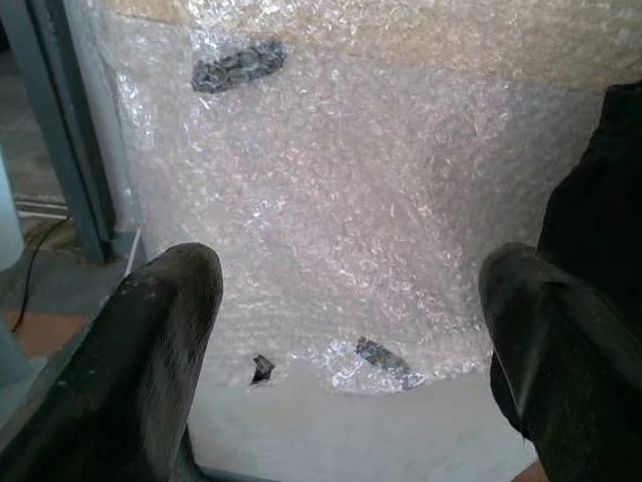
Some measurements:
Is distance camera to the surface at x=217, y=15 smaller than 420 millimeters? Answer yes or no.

yes

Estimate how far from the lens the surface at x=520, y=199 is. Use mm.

around 266 millimeters

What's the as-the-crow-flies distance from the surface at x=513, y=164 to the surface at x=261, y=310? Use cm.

around 18.9 centimeters

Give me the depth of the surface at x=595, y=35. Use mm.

around 218 millimeters

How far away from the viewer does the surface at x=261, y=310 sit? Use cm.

around 32.8 centimeters

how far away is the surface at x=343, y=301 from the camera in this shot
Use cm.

around 31.5 centimeters

